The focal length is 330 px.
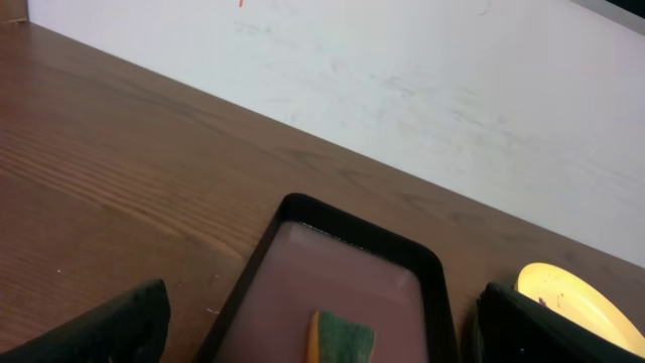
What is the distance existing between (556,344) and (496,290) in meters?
0.023

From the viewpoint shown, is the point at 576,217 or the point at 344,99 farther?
the point at 576,217

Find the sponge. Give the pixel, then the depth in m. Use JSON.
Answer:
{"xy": [342, 338], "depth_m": 0.248}

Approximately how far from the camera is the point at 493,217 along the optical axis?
0.622 meters

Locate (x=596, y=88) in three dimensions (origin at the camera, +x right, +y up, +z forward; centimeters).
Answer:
(44.8, 15.6, 53.5)

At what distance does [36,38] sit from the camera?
1.746 ft

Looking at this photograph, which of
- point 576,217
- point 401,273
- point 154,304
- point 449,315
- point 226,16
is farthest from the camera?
point 576,217

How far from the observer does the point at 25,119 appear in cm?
36.4

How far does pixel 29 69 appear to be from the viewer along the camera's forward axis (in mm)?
452

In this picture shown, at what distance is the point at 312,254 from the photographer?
13.72 inches

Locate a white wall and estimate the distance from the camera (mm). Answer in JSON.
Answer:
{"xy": [454, 92], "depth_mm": 559}

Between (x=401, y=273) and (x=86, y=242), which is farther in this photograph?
(x=401, y=273)

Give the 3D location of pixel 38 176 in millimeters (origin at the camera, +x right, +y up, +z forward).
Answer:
(-270, 5, 305)

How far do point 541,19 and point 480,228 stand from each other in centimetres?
34.1

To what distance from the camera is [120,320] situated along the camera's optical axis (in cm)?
7.3

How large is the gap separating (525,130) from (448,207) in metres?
0.194

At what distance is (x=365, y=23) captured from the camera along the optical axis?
0.521 m

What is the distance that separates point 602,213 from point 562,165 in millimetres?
148

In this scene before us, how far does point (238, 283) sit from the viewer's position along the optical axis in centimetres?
26.5

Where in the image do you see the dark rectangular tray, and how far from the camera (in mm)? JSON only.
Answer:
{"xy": [433, 277], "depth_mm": 355}
